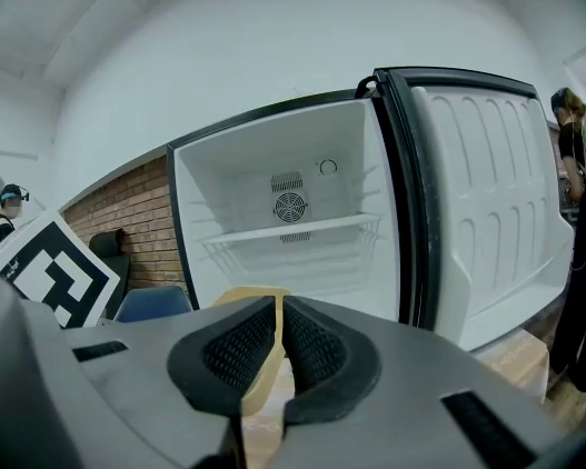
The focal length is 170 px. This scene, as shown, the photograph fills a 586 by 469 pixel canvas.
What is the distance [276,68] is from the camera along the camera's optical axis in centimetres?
42.8

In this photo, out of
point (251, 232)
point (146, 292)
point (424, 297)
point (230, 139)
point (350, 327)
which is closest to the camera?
point (350, 327)

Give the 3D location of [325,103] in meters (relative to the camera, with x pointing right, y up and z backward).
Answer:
(0.057, 0.211, -0.226)

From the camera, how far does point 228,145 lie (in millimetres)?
297

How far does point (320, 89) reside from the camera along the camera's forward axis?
0.443 m

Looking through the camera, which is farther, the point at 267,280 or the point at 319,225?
the point at 267,280

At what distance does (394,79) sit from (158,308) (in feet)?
3.130

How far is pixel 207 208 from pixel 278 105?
0.901 ft

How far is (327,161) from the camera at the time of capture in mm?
436

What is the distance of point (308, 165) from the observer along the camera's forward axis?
0.445 m

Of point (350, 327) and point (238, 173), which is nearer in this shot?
point (350, 327)

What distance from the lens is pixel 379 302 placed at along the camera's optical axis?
1.123 ft

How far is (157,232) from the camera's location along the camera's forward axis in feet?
2.589

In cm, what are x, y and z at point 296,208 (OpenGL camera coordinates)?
(1.0, 7.3, -46.7)

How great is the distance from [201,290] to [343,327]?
1.119 feet

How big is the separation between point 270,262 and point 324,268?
16.0cm

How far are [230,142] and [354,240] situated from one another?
1.298 feet

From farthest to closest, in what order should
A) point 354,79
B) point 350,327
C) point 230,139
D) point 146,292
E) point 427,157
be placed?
point 146,292
point 354,79
point 230,139
point 427,157
point 350,327

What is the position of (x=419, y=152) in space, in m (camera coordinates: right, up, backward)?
(0.168, 0.102, -0.177)

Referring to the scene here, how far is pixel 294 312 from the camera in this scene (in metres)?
0.094

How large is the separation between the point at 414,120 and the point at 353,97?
109 mm

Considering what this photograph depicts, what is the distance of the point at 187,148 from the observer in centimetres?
27.1

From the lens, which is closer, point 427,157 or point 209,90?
point 427,157
